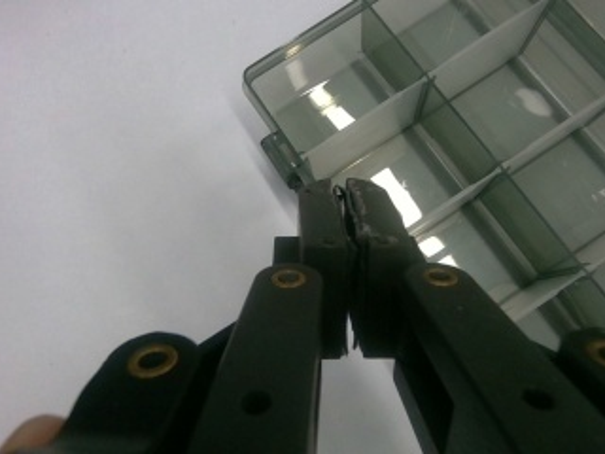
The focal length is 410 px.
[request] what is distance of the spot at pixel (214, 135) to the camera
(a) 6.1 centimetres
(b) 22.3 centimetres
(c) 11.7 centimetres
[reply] (b) 22.3 centimetres
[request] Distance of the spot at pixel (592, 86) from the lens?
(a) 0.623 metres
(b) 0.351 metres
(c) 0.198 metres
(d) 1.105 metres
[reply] (c) 0.198 metres
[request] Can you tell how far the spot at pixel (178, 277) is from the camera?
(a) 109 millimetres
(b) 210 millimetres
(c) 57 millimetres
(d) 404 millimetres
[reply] (b) 210 millimetres
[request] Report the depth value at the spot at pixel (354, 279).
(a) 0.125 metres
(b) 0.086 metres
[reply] (b) 0.086 metres
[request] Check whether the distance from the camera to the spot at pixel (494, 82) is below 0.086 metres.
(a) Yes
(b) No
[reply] (b) No
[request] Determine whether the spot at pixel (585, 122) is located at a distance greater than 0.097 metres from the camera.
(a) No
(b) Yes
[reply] (b) Yes
